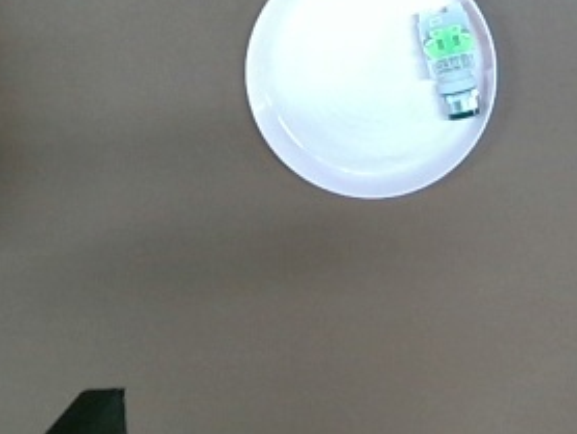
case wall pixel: not in the image
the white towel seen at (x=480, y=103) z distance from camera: no white towel in this image
white plate position in the image: (x=331, y=117)
